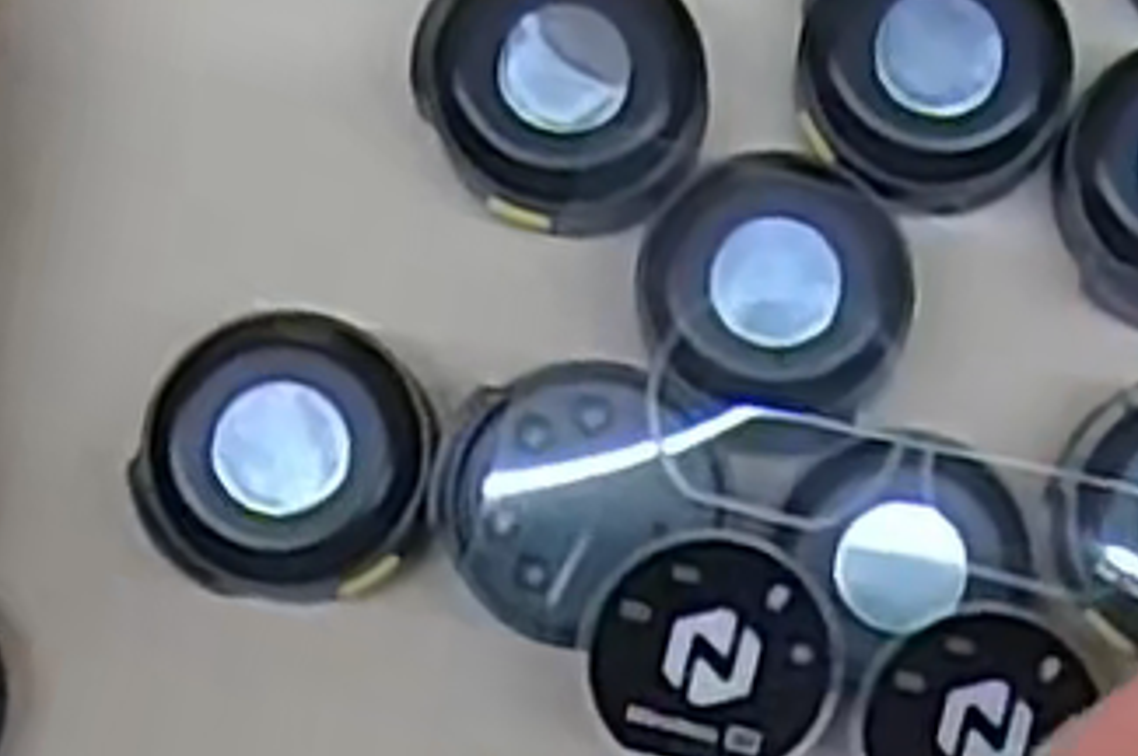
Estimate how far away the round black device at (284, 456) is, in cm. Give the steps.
Edge pixels: (130, 460), (435, 460)
Real size ≈ 3.2 cm
Size in pixels = 435 − 130 = 305 px
Focal length ≈ 2130 px
Distance = focal length × real size / size in pixels = 2130 × 3.2 / 305 = 22.3 cm
